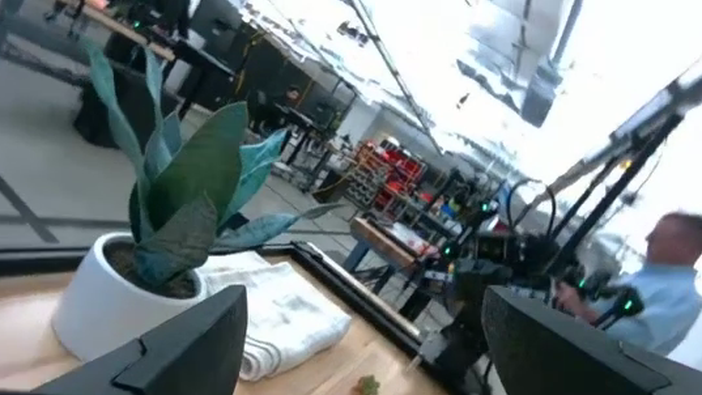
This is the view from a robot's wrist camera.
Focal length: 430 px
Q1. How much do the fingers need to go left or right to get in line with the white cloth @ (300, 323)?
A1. 6 centimetres to the left

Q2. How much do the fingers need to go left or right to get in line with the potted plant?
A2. 16 centimetres to the left

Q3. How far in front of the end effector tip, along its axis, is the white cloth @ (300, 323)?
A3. 37 centimetres

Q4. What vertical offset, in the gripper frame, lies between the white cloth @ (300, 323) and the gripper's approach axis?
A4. 24 centimetres down

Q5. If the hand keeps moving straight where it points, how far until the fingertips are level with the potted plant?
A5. 18 centimetres

